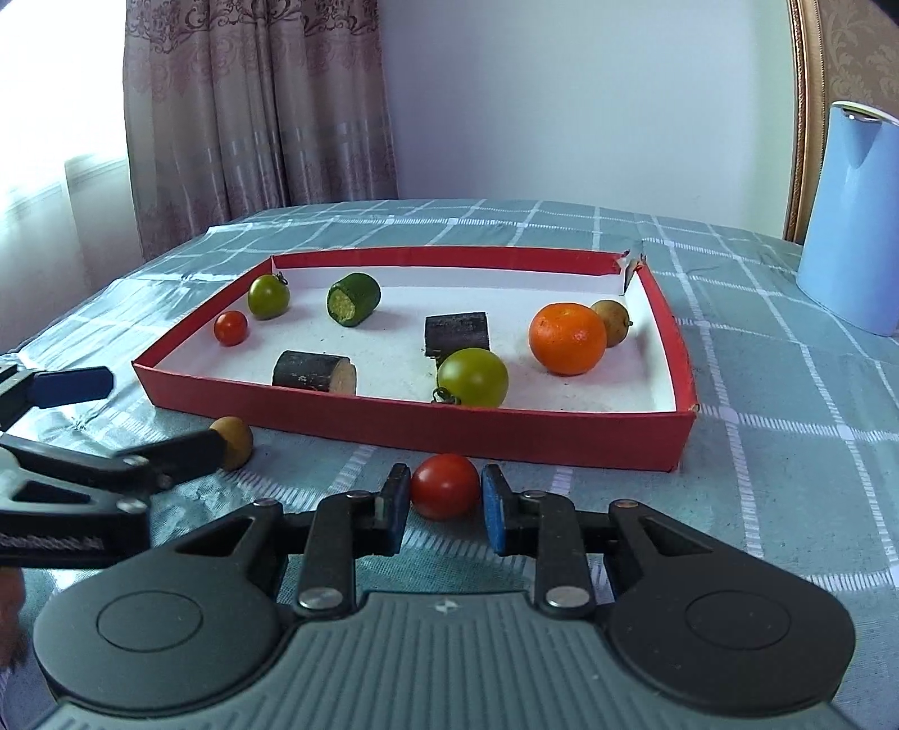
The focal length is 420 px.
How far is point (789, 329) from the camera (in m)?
0.264
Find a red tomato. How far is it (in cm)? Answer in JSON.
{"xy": [444, 490], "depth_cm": 13.3}
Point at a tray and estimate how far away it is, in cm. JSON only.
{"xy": [604, 429], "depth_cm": 15.7}
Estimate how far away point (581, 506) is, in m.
0.159
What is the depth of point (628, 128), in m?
0.864
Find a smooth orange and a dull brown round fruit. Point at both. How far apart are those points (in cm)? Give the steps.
Smooth orange: pixel (566, 336), depth ≈ 21.9 cm
Dull brown round fruit: pixel (613, 313), depth ≈ 24.0 cm
Offset in the image plane ≈ 4.1 cm
Depth offset = 24.0 - 21.9 = 2.1 cm
Total distance = √(offset in the image plane² + depth offset²) = √(4.1² + 2.1²) = 4.6 cm
